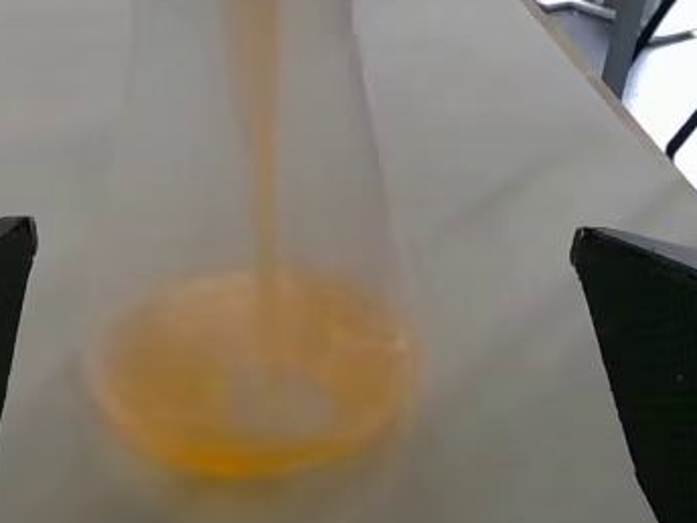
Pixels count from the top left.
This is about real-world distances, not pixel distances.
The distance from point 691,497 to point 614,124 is thirty-two centimetres.
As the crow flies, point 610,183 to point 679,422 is twenty-six centimetres.
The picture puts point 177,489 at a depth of eighteen centimetres.
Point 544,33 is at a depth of forty-seven centimetres.
